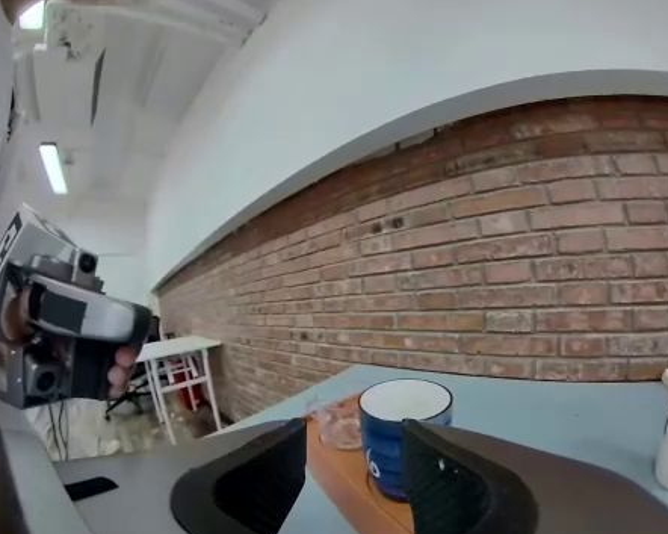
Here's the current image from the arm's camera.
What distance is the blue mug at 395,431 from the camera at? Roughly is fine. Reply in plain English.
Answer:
It's about 126 mm away.
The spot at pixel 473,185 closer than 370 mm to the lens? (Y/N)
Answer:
N.
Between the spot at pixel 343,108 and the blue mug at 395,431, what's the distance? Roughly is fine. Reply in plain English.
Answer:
approx 774 mm
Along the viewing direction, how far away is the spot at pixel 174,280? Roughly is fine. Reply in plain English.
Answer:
It's about 2500 mm away.
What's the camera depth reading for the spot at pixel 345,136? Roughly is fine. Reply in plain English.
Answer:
It's roughly 627 mm from the lens.
